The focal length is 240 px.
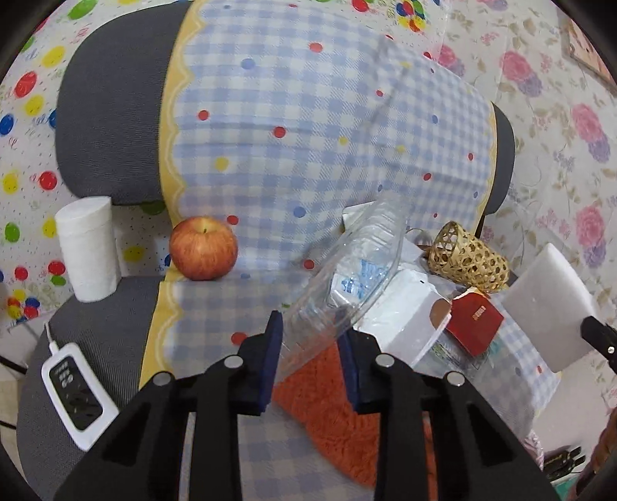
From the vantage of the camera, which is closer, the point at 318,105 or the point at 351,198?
the point at 318,105

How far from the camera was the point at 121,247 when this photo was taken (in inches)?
14.27

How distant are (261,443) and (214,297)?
0.519ft

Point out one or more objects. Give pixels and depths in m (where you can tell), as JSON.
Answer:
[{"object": "crumpled clear plastic bottle", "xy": [359, 262]}, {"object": "orange knitted glove", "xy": [332, 401], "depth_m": 0.143}, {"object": "foam block", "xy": [548, 305]}, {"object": "white box", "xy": [401, 320], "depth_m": 0.197}, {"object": "apple", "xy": [203, 253], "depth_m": 0.233}, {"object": "white power strip", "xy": [75, 380]}]

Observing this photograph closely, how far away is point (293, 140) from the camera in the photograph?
0.23 m

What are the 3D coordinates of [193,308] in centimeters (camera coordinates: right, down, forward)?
(-12.1, 5.1, 22.5)

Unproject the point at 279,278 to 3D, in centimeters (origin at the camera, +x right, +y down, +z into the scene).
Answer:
(-3.4, 2.2, 28.1)

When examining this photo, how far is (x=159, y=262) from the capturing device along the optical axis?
436 mm

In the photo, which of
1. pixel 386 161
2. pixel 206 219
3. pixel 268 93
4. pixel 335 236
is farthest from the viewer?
pixel 335 236

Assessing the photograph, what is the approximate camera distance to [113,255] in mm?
208

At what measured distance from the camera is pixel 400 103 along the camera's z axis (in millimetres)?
256

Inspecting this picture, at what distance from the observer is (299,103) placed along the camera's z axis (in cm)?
21.1

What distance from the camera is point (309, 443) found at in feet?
0.45

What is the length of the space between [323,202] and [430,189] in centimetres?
19.8

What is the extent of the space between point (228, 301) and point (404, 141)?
1.015 ft

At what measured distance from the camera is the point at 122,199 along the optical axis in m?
0.21

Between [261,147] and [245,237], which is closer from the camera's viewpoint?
[261,147]

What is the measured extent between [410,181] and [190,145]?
306mm
